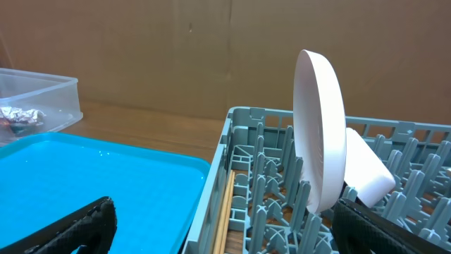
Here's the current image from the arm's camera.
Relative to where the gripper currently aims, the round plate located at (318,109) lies 7.7 cm to the right and 0.7 cm up.
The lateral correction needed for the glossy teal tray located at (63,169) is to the left.
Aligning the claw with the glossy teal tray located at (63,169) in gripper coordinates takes 28.9 cm to the left and 16.9 cm down.
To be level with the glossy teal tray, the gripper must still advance 26.4 cm.
